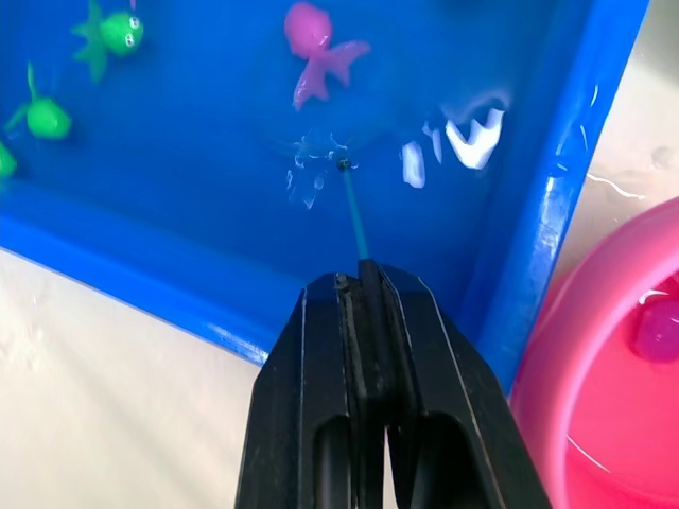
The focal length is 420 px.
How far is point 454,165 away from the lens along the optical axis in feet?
0.50

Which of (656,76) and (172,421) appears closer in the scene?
(656,76)

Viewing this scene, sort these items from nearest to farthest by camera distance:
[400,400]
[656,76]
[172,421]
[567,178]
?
[400,400] → [567,178] → [656,76] → [172,421]

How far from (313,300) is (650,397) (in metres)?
0.14

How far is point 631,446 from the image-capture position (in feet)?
0.48

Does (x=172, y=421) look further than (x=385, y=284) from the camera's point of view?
Yes

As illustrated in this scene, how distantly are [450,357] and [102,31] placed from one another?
217mm

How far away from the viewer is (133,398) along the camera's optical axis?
0.23 metres

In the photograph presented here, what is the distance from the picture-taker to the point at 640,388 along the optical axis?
0.14m

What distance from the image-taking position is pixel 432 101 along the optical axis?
0.15 metres

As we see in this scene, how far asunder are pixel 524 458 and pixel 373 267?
0.04m

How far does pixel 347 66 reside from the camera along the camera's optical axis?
16.4 cm

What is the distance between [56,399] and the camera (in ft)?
0.82

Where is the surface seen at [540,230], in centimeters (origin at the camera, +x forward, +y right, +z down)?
(9.4, 4.6, -0.5)

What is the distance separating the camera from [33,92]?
207 mm

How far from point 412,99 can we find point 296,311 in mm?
114

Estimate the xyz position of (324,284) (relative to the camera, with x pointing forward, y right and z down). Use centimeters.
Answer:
(7.9, -0.3, 0.6)

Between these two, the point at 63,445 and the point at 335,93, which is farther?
the point at 63,445

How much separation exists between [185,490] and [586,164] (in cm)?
23.8

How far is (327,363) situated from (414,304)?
0.02m

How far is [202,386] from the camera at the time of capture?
0.21m

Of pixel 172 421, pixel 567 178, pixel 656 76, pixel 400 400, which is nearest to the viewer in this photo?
pixel 400 400

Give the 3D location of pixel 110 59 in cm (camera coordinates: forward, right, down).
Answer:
(19.7, -11.0, -9.2)
